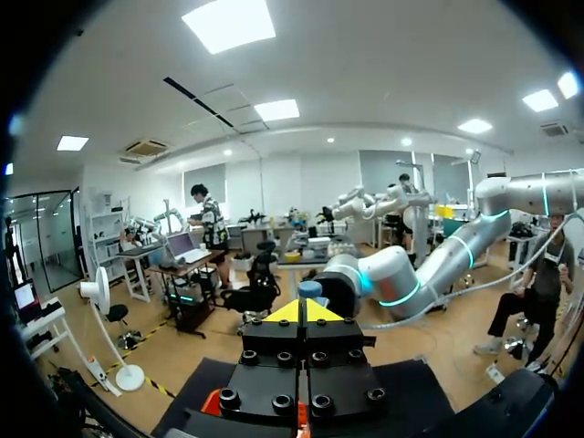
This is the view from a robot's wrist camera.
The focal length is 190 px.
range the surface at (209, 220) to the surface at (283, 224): 7 feet.
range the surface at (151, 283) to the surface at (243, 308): 9 feet.
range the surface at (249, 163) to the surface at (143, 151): 9 feet.
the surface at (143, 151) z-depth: 9 feet.
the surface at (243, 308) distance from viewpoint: 5 feet.
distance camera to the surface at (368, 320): 6 feet.
